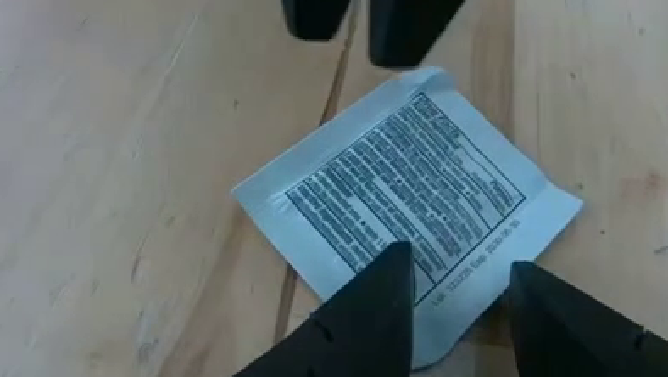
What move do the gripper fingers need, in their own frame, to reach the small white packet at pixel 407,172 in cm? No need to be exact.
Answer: 1cm to the left / 2cm up / 1cm forward
